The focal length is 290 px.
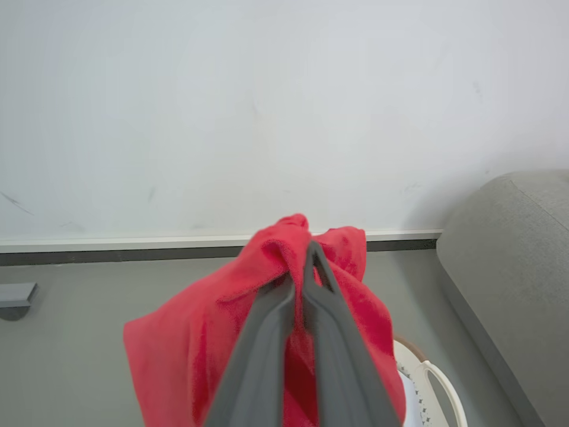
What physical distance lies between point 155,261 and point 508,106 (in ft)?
2.822

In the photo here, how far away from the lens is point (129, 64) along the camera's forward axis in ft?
1.498

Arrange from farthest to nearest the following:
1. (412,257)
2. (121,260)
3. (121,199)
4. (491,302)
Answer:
(412,257) > (121,260) > (121,199) > (491,302)

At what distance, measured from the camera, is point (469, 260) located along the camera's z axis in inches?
21.94

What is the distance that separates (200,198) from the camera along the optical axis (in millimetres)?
625

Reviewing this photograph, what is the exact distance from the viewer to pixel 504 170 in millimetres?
688

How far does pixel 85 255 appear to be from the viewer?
67.2 cm

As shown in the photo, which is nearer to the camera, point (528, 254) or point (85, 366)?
point (528, 254)

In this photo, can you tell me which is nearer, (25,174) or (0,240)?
(25,174)

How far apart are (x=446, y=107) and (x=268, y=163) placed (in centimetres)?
36.9

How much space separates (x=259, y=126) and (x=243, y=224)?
0.790ft

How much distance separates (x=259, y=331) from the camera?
0.068 metres

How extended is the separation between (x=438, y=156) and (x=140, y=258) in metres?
0.733

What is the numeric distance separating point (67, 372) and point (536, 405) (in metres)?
0.787

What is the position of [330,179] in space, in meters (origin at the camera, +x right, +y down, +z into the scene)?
(0.102, -0.075, 0.640)

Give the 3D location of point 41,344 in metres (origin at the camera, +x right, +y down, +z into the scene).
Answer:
(-0.463, 0.250, 0.528)

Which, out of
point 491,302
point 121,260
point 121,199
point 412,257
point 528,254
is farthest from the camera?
point 412,257

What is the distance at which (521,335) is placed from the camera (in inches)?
17.22

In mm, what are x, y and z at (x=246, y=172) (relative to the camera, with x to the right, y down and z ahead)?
(-78, -84, 601)

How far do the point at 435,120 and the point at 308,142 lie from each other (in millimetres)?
265

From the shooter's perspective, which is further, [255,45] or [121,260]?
[121,260]

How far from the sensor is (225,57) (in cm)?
46.9

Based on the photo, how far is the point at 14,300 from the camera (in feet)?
1.676
